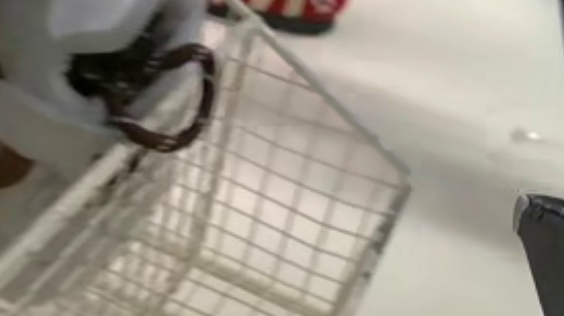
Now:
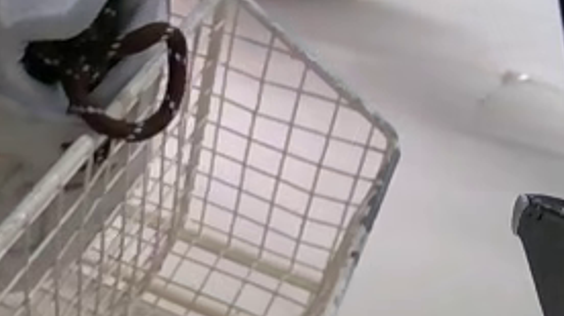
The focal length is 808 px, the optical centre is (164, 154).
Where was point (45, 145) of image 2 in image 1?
[79, 156]
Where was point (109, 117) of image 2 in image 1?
[143, 128]
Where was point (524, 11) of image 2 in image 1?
[533, 72]
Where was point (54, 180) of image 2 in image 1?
[90, 177]
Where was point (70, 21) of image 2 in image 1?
[114, 36]
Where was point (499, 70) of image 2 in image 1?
[509, 126]
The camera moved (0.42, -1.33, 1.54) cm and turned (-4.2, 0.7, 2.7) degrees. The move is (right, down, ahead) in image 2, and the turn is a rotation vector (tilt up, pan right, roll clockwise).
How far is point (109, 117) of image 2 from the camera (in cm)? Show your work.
In image 1: (143, 128)
Lens distortion: small
Corrected for the turn = (143, 128) rotated by (4.2, -0.7, -2.7) degrees = (130, 70)
Parallax in y = 70 - 117 = -47 px
Pixels from centre = 70 - 154 = -84 px
Depth = (focal length * move down - pixels from centre * move ahead) / parallax = (808 * (-1.33) - (-84) * 1.54) / (-47) = (-1074.64 - (-129.36)) / (-47) = -945.28 / (-47) = 20.1 cm
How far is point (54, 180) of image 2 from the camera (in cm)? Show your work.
In image 1: (90, 177)
Lens distortion: small
Corrected for the turn = (90, 177) rotated by (4.2, -0.7, -2.7) degrees = (80, 121)
Parallax in y = 121 - 180 = -59 px
Pixels from centre = 121 - 154 = -33 px
Depth = (focal length * move down - pixels from centre * move ahead) / parallax = (808 * (-1.33) - (-33) * 1.54) / (-59) = (-1074.64 - (-50.82)) / (-59) = -1023.82 / (-59) = 17.4 cm
